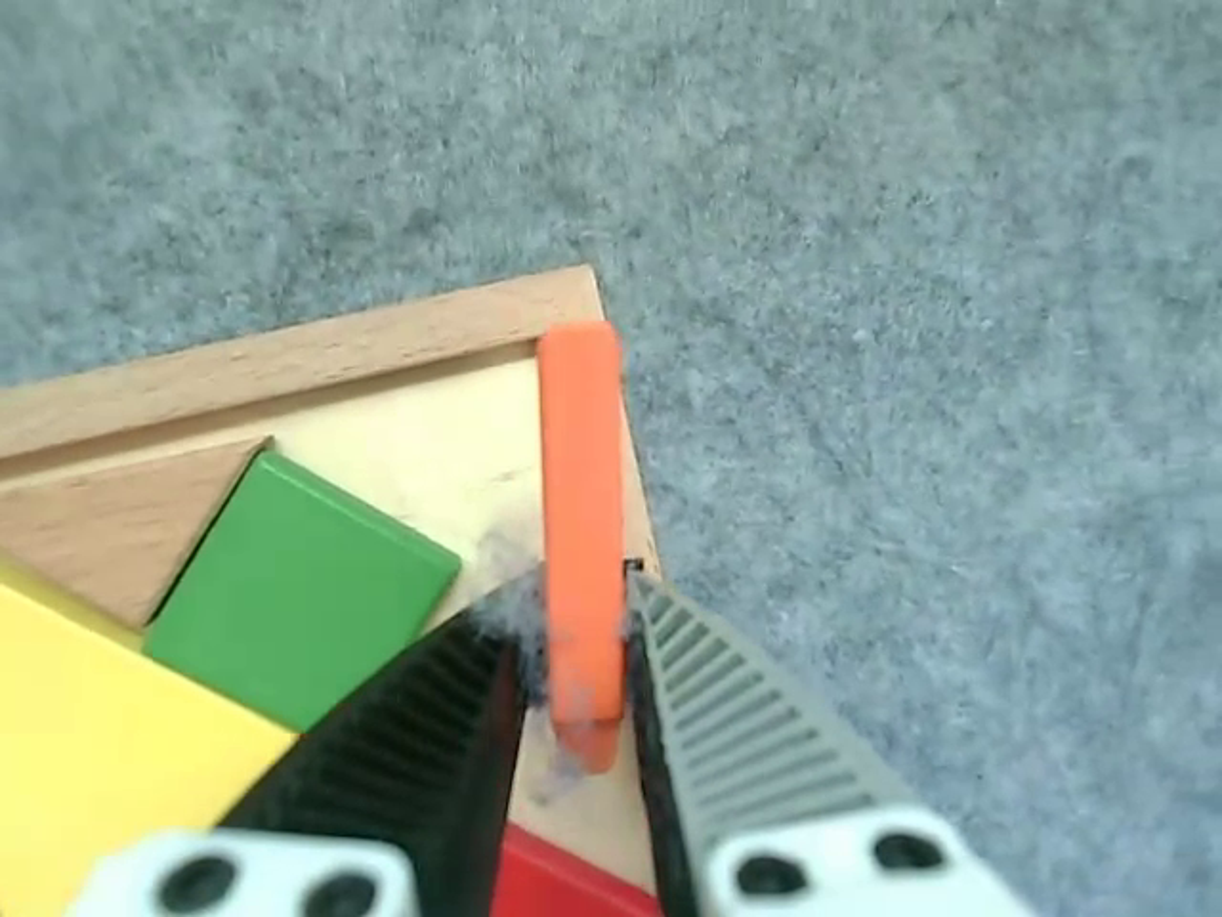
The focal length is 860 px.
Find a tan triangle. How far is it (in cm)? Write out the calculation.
Pixel: (111, 533)
Edge pixels: (127, 467), (157, 607)
Span in pixels = √((157 − 127)² + (607 − 467)²) = 143 px
Actual span ≈ 2.1 cm
Distance = focal length × actual span ÷ span in pixels = 860 × 2.1 ÷ 143 = 12.6 cm
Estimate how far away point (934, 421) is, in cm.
15.7
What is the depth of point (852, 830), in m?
0.076
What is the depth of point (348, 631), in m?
0.134
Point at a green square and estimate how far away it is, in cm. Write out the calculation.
Pixel: (308, 587)
Edge pixels: (243, 703), (360, 501)
Span in pixels = √((360 − 243)² + (703 − 501)²) = 233 px
Actual span ≈ 3.5 cm
Distance = focal length × actual span ÷ span in pixels = 860 × 3.5 ÷ 233 = 12.9 cm
